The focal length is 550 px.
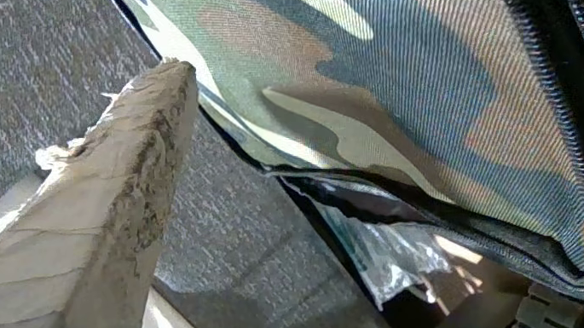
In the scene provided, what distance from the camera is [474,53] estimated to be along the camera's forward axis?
14.1cm

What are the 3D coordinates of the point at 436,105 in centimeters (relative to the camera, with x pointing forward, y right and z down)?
(17.3, 4.6, -1.9)

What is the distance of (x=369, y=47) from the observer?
17.3 centimetres

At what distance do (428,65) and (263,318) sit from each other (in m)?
0.72

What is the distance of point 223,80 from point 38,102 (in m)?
0.42

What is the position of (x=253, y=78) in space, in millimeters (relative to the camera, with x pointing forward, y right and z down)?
(264, -18, -41)

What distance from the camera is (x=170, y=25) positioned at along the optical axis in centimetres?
29.5

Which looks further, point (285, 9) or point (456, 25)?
point (285, 9)

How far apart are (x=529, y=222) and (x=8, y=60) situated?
1.940 feet

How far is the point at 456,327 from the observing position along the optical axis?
65.3 cm

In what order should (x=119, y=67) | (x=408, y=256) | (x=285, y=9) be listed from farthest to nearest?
(x=408, y=256)
(x=119, y=67)
(x=285, y=9)

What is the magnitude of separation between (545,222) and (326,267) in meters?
0.72

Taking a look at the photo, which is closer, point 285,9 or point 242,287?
point 285,9

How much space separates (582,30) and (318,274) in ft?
2.56

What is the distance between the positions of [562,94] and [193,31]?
18.9cm

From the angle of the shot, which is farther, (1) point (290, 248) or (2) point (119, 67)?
(1) point (290, 248)

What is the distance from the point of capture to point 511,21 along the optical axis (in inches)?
4.89

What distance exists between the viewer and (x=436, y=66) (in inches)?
6.17

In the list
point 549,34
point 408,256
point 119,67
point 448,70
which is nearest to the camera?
point 549,34

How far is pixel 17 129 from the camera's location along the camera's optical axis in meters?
0.63

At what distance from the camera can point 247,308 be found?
814 mm

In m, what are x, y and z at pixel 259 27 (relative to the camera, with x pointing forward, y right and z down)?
(0.217, -0.012, -0.054)

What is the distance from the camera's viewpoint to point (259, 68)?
249 millimetres
